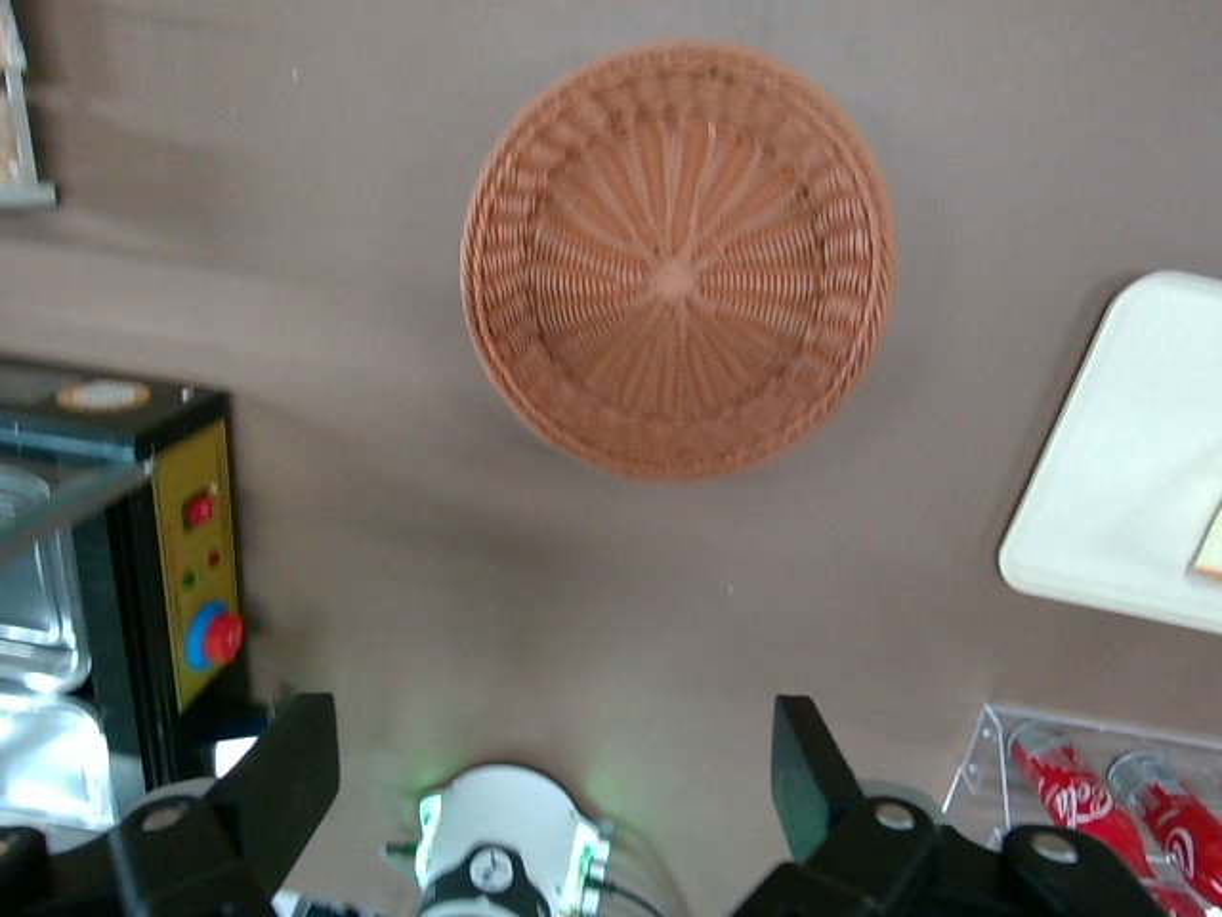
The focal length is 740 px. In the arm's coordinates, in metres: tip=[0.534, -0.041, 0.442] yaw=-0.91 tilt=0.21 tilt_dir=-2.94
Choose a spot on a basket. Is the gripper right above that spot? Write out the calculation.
Basket: at (678, 258)
Going straight down, the gripper lands at: (648, 344)
Offset right in the picture ~ 0.022 m
Offset up in the picture ~ 0.064 m
Picture right, in the arm's axes = (cos(yaw), sin(yaw)) = (cos(-0.91), sin(-0.91)) = (0.614, -0.790)
Picture up, in the arm's axes = (-sin(yaw), cos(yaw)) = (0.790, 0.614)
Move = offset right * picture right + offset up * picture up = 0.022 * (0.614, -0.790) + 0.064 * (0.790, 0.614) = (0.064, 0.022) m
Target = tip + move = (0.534, -0.041) + (0.064, 0.022) = (0.598, -0.019) m
Distance to move = sqrt(0.064**2 + 0.022**2) = 0.068 m
Lined up (within 0.02 m)? 0.068 >= 0.02, so no
